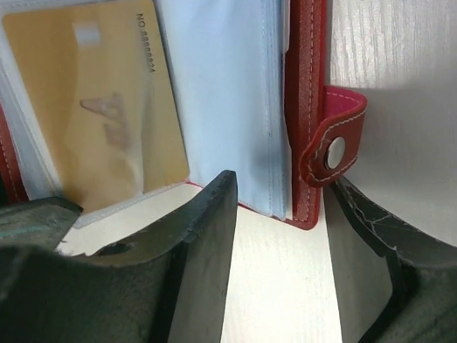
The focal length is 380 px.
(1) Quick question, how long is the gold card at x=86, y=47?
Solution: about 82 mm
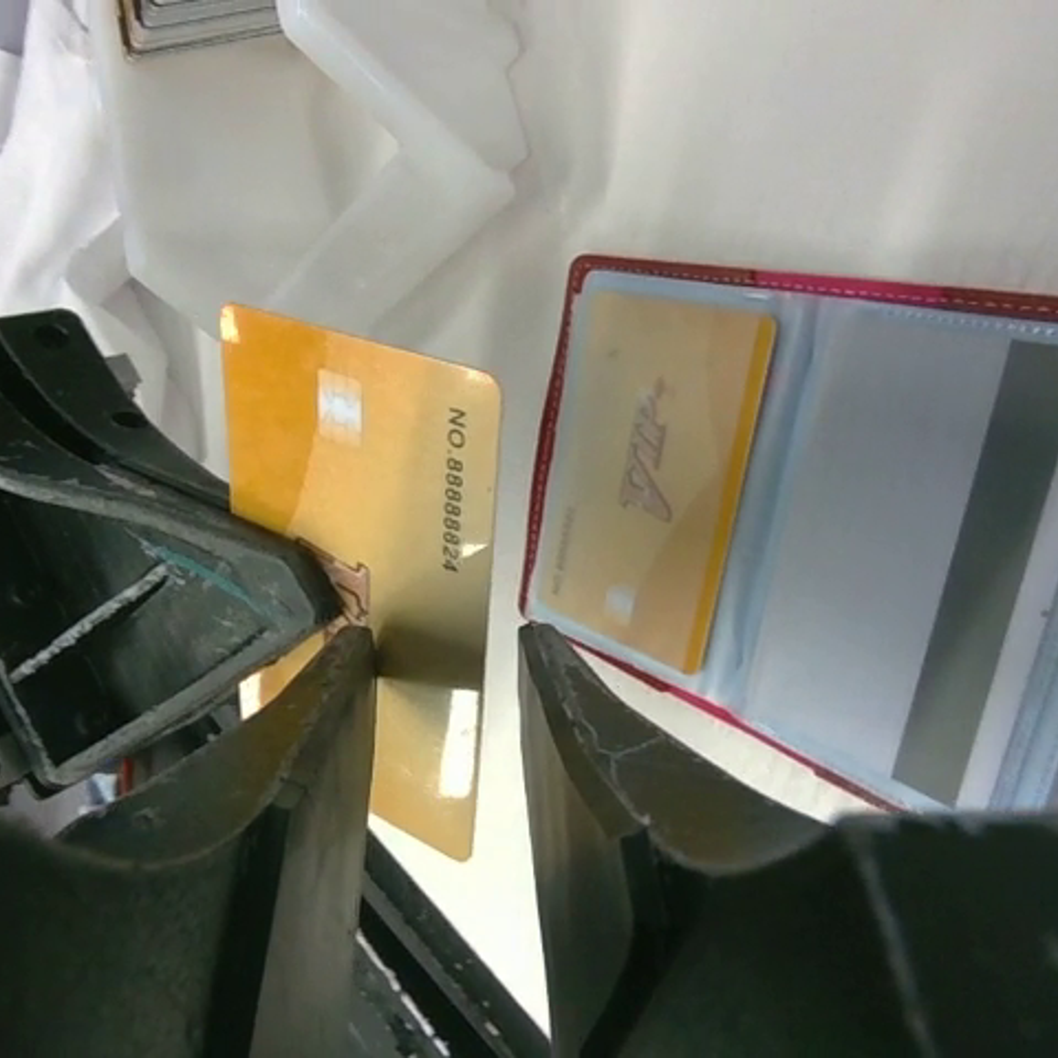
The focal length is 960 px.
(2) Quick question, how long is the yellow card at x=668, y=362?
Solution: about 85 mm
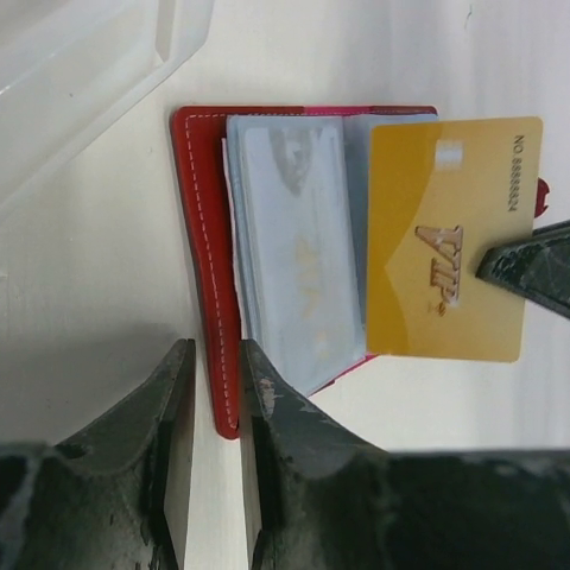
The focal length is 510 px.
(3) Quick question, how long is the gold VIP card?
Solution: about 82 mm
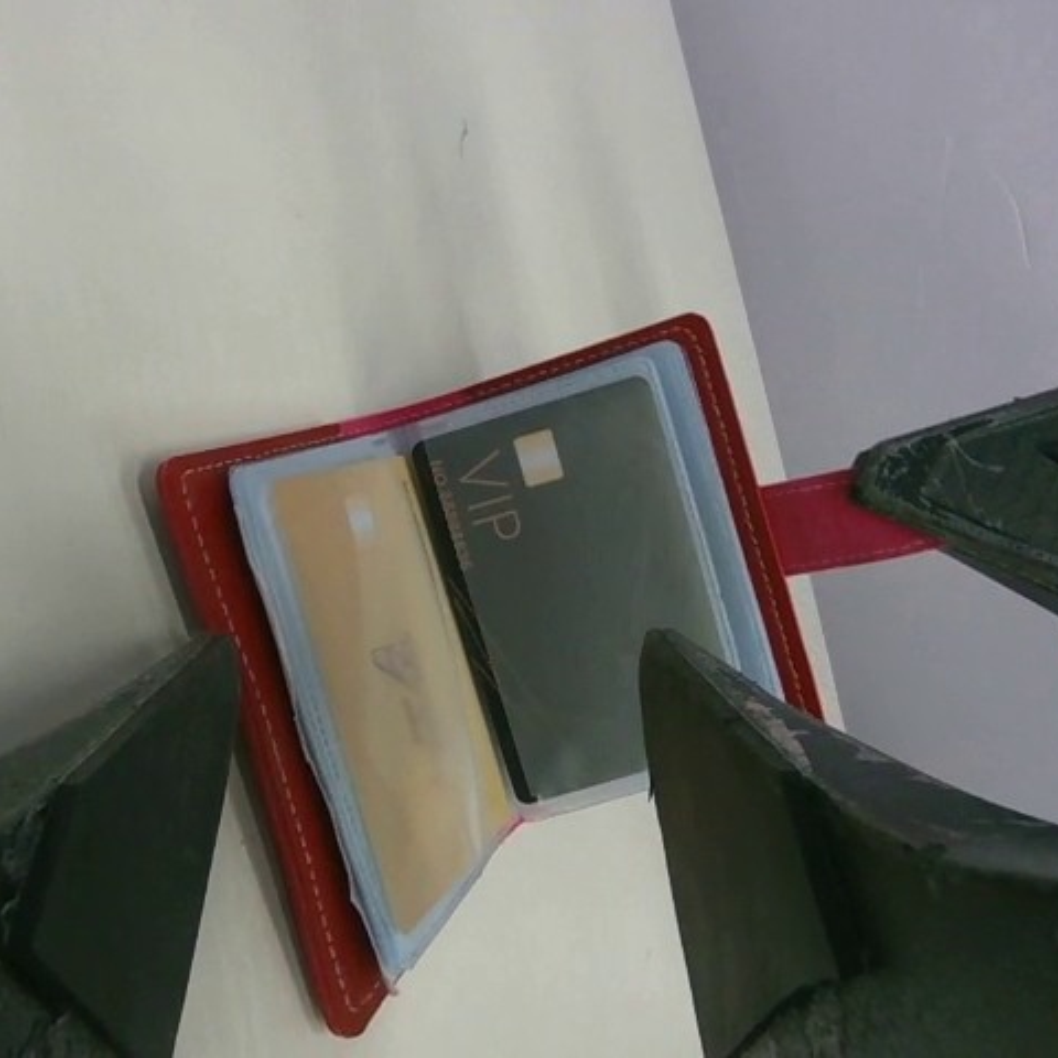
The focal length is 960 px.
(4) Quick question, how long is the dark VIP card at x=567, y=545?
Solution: about 78 mm
